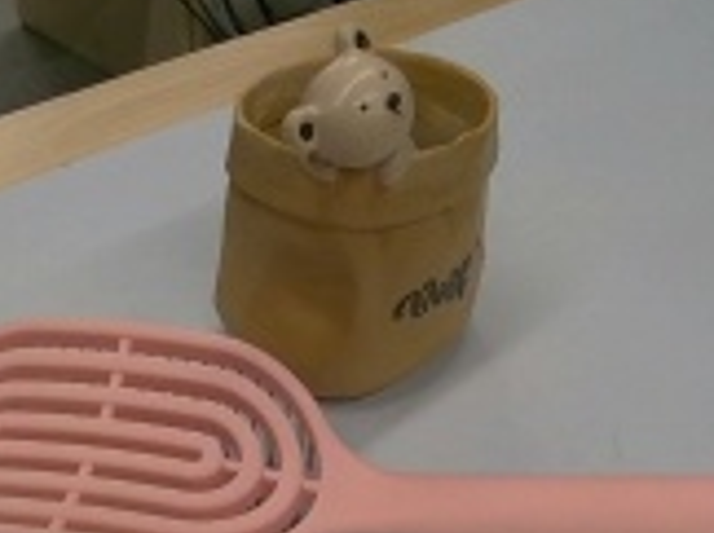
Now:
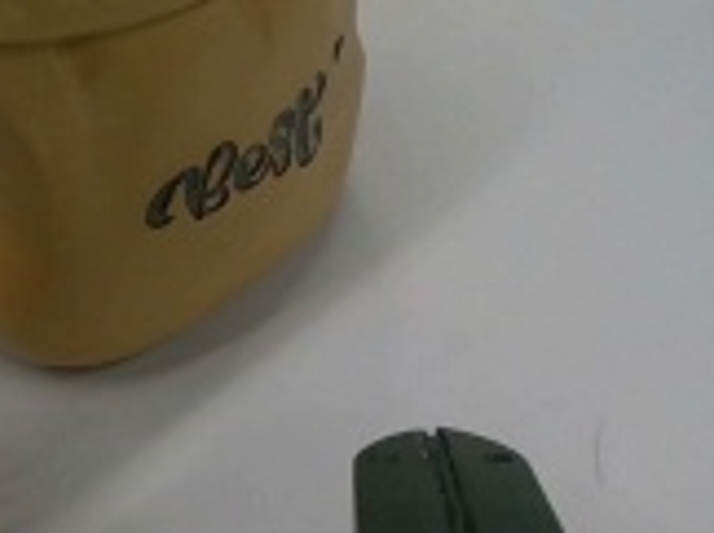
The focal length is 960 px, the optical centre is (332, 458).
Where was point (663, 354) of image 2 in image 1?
[650, 402]
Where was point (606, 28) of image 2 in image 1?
[608, 246]
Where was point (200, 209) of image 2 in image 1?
[415, 312]
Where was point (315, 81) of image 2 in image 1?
[467, 257]
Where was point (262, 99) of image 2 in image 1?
[447, 262]
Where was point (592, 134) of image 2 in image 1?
[604, 298]
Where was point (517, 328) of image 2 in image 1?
[569, 388]
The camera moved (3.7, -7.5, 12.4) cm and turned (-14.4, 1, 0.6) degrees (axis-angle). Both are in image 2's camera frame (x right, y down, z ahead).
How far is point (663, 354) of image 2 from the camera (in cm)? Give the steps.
In image 1: (650, 402)
Lens distortion: small
Corrected for the turn = (650, 402) rotated by (14.4, -1, -0.6) degrees = (644, 149)
Parallax in y = 149 − 354 = -205 px
Pixels from centre = 149 − 458 = -309 px
Depth = (focal length × move down − pixels from centre × move ahead) ÷ parallax = (960 × (-7.5) − (-309) × 12.4) ÷ (-205) = (-7200 − (-3831.6)) ÷ (-205) = -3368.4 ÷ (-205) = 16.4 cm
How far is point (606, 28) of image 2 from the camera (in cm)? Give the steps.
In image 1: (608, 246)
Lens distortion: small
Corrected for the turn = (608, 246) rotated by (14.4, -1, -0.6) degrees = (611, -29)
Parallax in y = -29 − 28 = -57 px
Pixels from centre = -29 − 458 = -487 px
Depth = (focal length × move down − pixels from centre × move ahead) ÷ parallax = (960 × (-7.5) − (-487) × 12.4) ÷ (-57) = (-7200 − (-6038.8)) ÷ (-57) = -1161.2 ÷ (-57) = 20.4 cm
